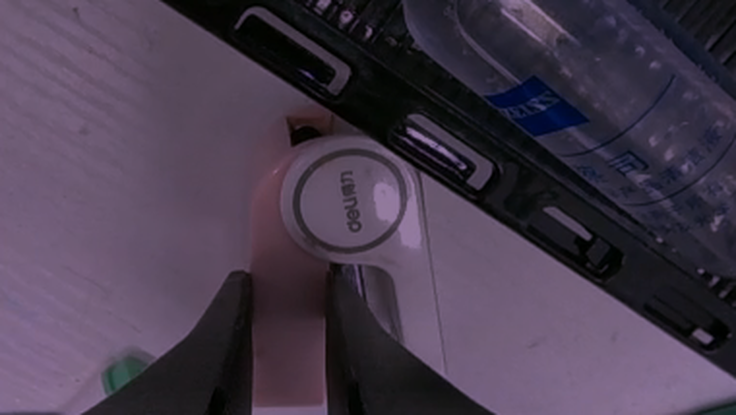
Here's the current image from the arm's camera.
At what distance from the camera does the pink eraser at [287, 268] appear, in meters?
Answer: The camera is 0.142 m from the pink eraser at [287, 268].
